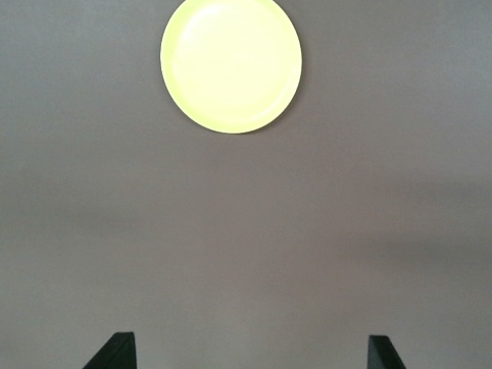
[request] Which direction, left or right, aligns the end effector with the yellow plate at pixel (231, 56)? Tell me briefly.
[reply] From what I can see, left.
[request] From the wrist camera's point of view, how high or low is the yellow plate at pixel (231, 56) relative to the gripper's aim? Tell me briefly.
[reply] Just 21.0 cm up.
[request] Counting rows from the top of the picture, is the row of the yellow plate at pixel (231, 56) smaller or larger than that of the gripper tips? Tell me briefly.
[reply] The row number is smaller for the yellow plate at pixel (231, 56).
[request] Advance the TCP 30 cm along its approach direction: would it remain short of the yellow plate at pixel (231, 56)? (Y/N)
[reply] Y.
